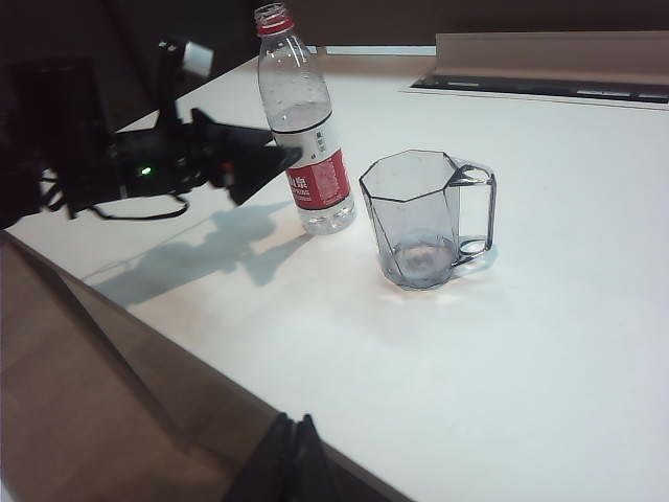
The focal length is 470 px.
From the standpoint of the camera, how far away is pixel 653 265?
0.39m

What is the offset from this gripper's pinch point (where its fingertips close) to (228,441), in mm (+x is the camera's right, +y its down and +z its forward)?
(-280, 459, 1135)

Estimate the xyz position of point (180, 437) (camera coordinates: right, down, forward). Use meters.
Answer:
(-0.425, 0.500, 1.269)

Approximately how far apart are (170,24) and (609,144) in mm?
917

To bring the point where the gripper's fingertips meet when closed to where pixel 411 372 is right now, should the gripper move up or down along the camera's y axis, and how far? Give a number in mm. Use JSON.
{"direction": "down", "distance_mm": 56}

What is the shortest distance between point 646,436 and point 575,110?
1.493ft

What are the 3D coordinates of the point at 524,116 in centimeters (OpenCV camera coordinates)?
(24.4, -17.6, 63.4)

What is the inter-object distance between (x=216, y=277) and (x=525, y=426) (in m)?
0.33

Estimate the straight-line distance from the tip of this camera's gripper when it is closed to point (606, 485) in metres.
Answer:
0.26

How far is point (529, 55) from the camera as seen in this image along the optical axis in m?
0.73

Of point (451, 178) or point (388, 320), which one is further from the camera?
point (388, 320)

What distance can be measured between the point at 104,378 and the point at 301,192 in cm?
130.9

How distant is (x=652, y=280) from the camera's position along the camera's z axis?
37.7cm

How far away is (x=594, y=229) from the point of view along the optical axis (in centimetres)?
43.7

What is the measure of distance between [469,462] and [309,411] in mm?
118

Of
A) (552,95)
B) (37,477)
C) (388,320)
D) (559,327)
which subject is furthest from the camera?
(37,477)

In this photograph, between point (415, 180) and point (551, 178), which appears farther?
point (551, 178)

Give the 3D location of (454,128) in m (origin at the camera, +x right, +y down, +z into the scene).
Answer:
(0.156, -0.167, 0.655)

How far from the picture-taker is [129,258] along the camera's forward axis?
1.900 feet

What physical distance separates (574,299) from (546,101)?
0.38 metres

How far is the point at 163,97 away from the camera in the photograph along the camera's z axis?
0.40 meters

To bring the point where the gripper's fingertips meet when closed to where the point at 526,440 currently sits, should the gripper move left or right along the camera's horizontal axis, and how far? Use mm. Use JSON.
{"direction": "right", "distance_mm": 126}

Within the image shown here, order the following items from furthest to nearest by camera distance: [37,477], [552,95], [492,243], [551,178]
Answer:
[37,477]
[552,95]
[551,178]
[492,243]

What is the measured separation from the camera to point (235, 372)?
40.0 cm

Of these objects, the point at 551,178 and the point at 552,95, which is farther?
the point at 552,95

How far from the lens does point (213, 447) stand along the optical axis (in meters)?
1.23

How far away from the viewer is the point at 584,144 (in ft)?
1.80
